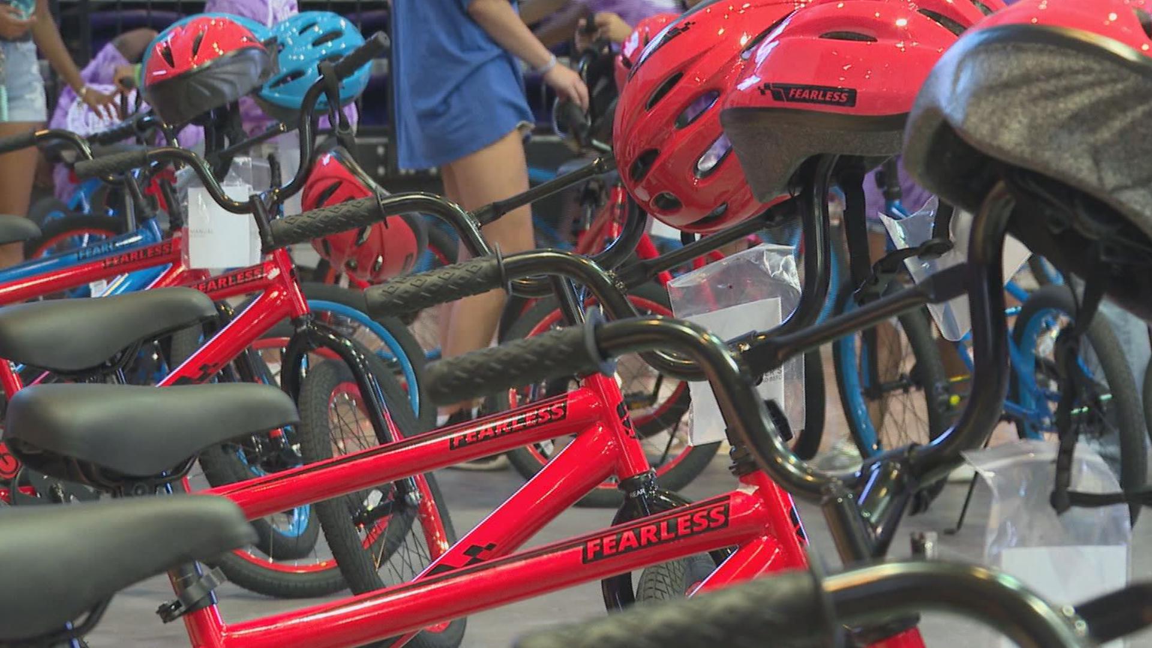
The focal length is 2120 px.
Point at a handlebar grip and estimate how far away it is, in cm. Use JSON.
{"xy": [515, 366], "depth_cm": 153.3}
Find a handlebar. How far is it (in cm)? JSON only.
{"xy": [203, 168], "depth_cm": 266.4}
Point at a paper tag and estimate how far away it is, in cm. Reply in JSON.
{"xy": [729, 331], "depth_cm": 190.7}
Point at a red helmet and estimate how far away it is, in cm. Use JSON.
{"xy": [362, 242], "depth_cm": 309.0}
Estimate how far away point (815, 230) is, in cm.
178.8
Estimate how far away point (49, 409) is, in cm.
179.6
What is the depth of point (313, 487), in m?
2.110
